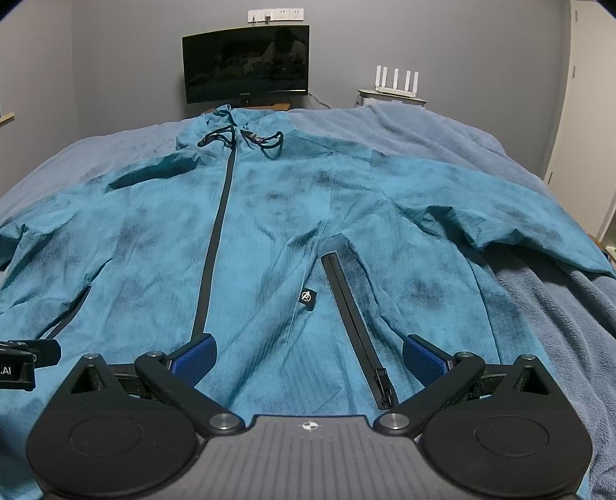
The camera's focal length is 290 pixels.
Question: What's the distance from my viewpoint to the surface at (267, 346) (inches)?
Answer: Approx. 10.4 inches.

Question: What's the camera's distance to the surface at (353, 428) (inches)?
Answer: Approx. 2.1 inches.

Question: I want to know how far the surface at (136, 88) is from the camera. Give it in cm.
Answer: Approx. 177.1 centimeters.

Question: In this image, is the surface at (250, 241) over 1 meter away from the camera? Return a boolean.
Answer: False

